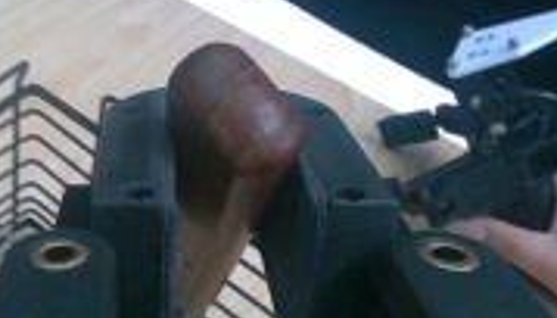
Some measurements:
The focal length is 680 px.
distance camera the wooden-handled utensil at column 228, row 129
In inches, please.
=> Approx. 3.4 in.
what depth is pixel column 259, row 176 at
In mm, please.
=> Approx. 88 mm.
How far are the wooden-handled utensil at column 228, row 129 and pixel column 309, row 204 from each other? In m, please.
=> Approx. 0.015 m.
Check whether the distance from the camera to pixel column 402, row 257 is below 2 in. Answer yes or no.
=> No.
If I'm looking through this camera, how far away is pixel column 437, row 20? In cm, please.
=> Approx. 134.7 cm.
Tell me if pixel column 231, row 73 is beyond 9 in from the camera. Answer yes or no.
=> No.
